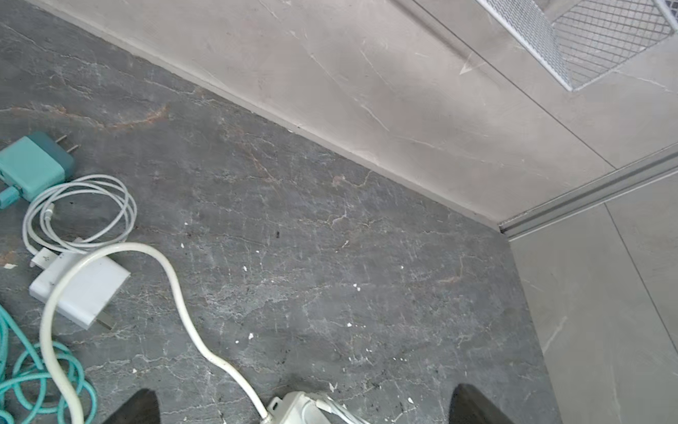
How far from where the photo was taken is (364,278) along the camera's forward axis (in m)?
0.496

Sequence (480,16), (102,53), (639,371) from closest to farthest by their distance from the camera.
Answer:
(102,53) < (480,16) < (639,371)

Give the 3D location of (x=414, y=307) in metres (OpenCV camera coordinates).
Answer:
(0.112, 0.135, 0.537)

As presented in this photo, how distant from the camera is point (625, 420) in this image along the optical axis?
2.064ft

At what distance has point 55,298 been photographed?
239 mm

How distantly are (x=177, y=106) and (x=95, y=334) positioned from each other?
0.869ft

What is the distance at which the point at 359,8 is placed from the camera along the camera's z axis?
0.419m

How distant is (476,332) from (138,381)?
0.521 m

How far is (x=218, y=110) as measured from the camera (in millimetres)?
457

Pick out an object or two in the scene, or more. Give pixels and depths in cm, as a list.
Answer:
- teal plug [31,170]: 27.0 cm

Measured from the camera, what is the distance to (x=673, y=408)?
59.5cm

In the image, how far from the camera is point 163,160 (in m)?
0.377

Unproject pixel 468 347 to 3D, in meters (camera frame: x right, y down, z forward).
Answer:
(0.205, 0.204, 0.577)

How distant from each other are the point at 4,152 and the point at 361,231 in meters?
0.421

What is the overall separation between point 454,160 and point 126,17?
551mm

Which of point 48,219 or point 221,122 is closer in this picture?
point 48,219

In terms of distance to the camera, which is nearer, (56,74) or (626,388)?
(56,74)

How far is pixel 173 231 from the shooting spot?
1.152 ft
